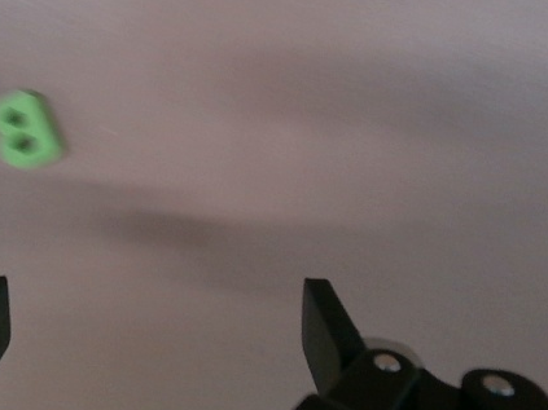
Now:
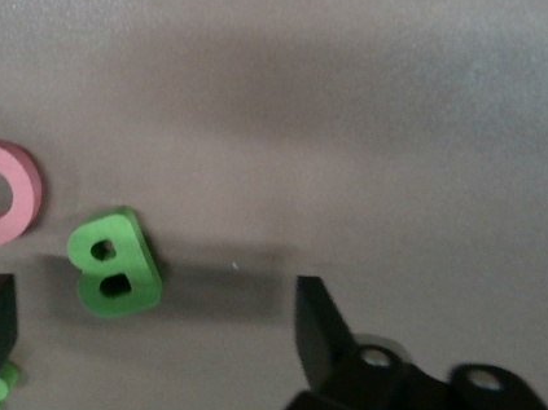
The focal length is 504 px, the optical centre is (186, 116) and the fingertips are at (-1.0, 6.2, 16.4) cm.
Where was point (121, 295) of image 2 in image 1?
[28, 152]
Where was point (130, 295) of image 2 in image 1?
[36, 154]
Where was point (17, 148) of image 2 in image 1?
out of view
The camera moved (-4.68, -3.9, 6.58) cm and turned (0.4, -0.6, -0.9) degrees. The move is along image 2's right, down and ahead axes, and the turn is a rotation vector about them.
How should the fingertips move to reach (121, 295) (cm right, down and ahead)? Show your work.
In image 1: (28, 152)
Lens distortion: small
Corrected for the turn = (28, 152) rotated by (-0.4, 0.6, 0.9) degrees = (33, 153)
Disparity in y = 153 - 295 = -142 px
Pixels from centre = 153 - 116 = 37 px
Depth = (focal length * move down - pixels from centre * move ahead) / disparity = (504 * (-3.9) - 37 * 6.58) / (-142) = (-1965.6 - 243.46) / (-142) = -2209.06 / (-142) = 15.6 cm
Right of the camera = (x - centre x) * depth / focal length = (121 - 186) * 15.6 / 504 = -2.0 cm
Down from the camera = (y - centre y) * depth / focal length = (295 - 116) * 15.6 / 504 = 5.5 cm
Offset = (right, down, depth) - fingertips = (-2.0, 5.5, 15.6) - (-1.0, 6.2, 16.4) = (-1.0, -0.7, -0.8) cm
Between the fingers? yes
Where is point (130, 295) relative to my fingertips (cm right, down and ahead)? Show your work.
In image 1: (36, 154)
Lens distortion: small
Corrected for the turn = (36, 154) rotated by (-0.4, 0.6, 0.9) degrees = (41, 155)
Disparity in y = 155 - 295 = -140 px
Pixels from centre = 155 - 116 = 39 px
Depth = (focal length * move down - pixels from centre * move ahead) / disparity = (504 * (-3.9) - 39 * 6.58) / (-140) = (-1965.6 - 256.62) / (-140) = -2222.22 / (-140) = 15.9 cm
Right of the camera = (x - centre x) * depth / focal length = (130 - 186) * 15.9 / 504 = -1.8 cm
Down from the camera = (y - centre y) * depth / focal length = (295 - 116) * 15.9 / 504 = 5.6 cm
Offset = (right, down, depth) - fingertips = (-1.8, 5.6, 15.9) - (-1.0, 6.2, 16.4) = (-0.8, -0.6, -0.5) cm
Between the fingers? yes
